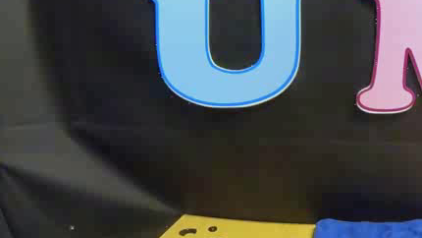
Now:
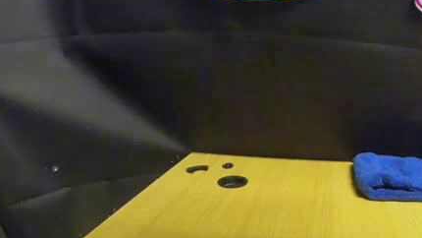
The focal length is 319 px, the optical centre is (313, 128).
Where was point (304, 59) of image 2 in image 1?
[266, 149]
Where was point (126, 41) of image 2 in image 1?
[121, 130]
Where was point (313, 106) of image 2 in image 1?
[277, 184]
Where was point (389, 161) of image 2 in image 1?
[343, 228]
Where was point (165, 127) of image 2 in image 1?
[160, 196]
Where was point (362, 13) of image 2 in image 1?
[312, 111]
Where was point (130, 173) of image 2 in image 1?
[134, 231]
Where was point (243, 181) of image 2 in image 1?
out of view
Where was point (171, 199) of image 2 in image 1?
out of view
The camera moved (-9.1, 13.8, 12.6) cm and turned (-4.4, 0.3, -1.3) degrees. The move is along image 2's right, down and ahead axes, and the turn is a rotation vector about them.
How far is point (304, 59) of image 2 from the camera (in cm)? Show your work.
Match in image 1: (266, 149)
Lens distortion: too large to triangulate
Depth ~ 56.6 cm
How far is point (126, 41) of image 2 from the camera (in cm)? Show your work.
Match in image 1: (121, 130)
Lens distortion: too large to triangulate
Depth ~ 52.7 cm
